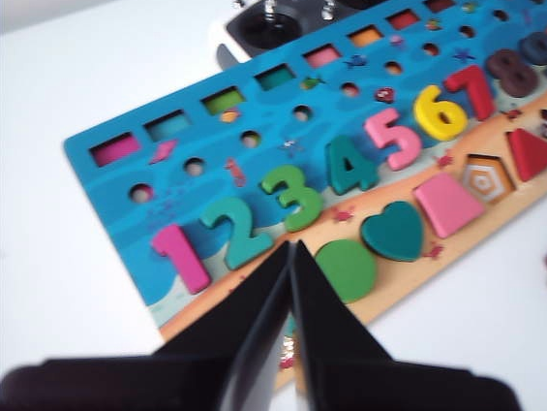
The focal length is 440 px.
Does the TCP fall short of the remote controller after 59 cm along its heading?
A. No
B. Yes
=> A. No
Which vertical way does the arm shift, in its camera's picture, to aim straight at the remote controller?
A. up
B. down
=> A. up
